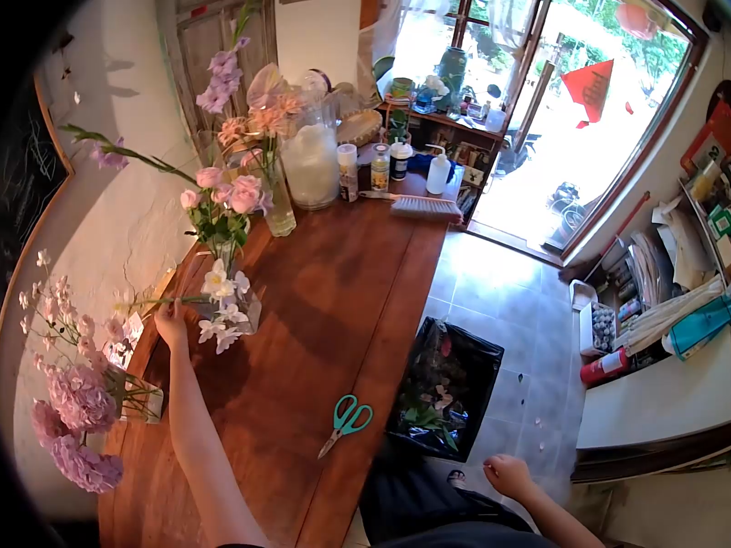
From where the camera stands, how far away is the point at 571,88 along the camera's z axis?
87.9cm

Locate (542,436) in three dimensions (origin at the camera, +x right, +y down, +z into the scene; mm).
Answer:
(951, 901, 1128)

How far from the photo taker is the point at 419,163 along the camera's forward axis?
1.14 meters

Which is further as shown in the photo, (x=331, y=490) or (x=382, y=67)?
(x=382, y=67)

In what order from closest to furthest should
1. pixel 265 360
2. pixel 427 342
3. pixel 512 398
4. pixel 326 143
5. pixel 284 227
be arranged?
pixel 265 360, pixel 326 143, pixel 284 227, pixel 427 342, pixel 512 398

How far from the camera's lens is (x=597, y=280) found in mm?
1523

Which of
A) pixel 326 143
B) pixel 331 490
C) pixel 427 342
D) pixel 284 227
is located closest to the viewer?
pixel 331 490

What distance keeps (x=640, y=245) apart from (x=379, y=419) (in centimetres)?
165.6

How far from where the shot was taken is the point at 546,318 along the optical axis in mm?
1552

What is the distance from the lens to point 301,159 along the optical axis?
0.85 metres

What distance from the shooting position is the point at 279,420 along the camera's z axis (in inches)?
25.21

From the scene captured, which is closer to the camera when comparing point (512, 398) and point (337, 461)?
point (337, 461)

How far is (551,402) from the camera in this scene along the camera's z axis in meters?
1.22

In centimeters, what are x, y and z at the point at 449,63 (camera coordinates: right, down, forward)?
(38.1, -109.0, 109.7)

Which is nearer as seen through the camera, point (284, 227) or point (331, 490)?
point (331, 490)

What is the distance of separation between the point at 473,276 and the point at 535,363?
2.258ft

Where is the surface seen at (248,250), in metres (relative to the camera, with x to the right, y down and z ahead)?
(-0.436, -0.091, 0.983)

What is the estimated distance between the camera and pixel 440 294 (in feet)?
5.49

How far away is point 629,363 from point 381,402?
1.34 meters

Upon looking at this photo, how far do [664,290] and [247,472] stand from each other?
6.146 feet

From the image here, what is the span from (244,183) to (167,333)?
0.34 m

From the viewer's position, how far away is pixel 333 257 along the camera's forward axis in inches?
35.55

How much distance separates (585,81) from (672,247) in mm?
951
